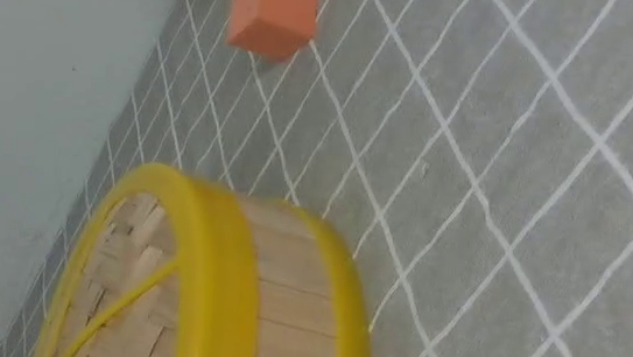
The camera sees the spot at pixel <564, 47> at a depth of 37.0 cm.
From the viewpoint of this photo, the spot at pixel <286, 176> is 52.9 cm away.
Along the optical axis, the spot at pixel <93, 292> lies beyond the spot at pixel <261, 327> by 7.9 cm.
